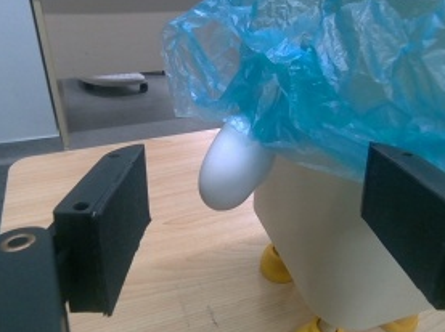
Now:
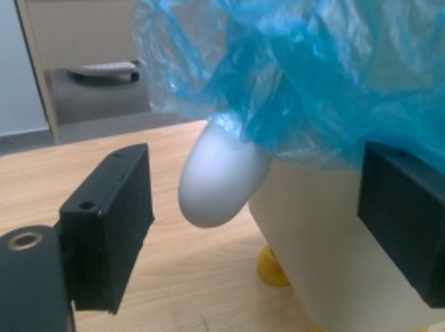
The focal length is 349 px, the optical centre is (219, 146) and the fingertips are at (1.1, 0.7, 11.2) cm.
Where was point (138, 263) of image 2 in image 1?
[150, 258]
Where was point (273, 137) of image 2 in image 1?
[275, 137]
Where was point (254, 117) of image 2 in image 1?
[260, 120]
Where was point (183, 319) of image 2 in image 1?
[192, 309]
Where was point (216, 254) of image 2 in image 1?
[221, 252]
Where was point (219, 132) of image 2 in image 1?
[232, 131]
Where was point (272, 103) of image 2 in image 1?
[274, 110]
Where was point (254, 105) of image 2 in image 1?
[260, 110]
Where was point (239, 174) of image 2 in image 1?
[249, 165]
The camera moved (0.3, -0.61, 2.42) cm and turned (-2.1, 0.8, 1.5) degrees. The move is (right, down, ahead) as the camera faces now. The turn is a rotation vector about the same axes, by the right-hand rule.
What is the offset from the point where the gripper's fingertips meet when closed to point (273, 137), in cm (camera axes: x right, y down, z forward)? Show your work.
Match in image 1: (275, 137)
Lens distortion: small
With the camera's turn undone = (275, 137) rotated by (2.1, -0.8, -1.5) degrees = (270, 123)
Shift in y = 123 − 137 = -14 px
Pixels from centre = 123 − 146 = -23 px
Depth = (focal length × move down − pixels from centre × move ahead) ÷ shift = (349 × (-0.61) − (-23) × 2.42) ÷ (-14) = (-212.89 − (-55.66)) ÷ (-14) = -157.23 ÷ (-14) = 11.2 cm
Right of the camera = (x − centre x) × depth ÷ focal length = (273 − 219) × 11.2 ÷ 349 = 1.7 cm
Down from the camera = (y − centre y) × depth ÷ focal length = (137 − 146) × 11.2 ÷ 349 = -0.3 cm
From the fingertips = (right, down, depth) − fingertips = (1.7, -0.3, 11.2) − (1.1, 0.7, 11.2) = (0.6, -1.0, 0.0) cm
If I closed now, would that point be between the fingertips? yes
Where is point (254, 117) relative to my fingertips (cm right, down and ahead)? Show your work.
Match in image 1: (260, 120)
Lens distortion: small
With the camera's turn undone = (260, 120) rotated by (2.1, -0.8, -1.5) degrees = (254, 106)
Shift in y = 106 − 117 = -11 px
Pixels from centre = 106 − 146 = -40 px
Depth = (focal length × move down − pixels from centre × move ahead) ÷ shift = (349 × (-0.61) − (-40) × 2.42) ÷ (-11) = (-212.89 − (-96.8)) ÷ (-11) = -116.09 ÷ (-11) = 10.6 cm
Right of the camera = (x − centre x) × depth ÷ focal length = (254 − 219) × 10.6 ÷ 349 = 1.1 cm
Down from the camera = (y − centre y) × depth ÷ focal length = (117 − 146) × 10.6 ÷ 349 = -0.9 cm
From the fingertips = (right, down, depth) − fingertips = (1.1, -0.9, 10.6) − (1.1, 0.7, 11.2) = (0.0, -1.6, -0.6) cm
If I closed now, would that point be between the fingertips? maybe
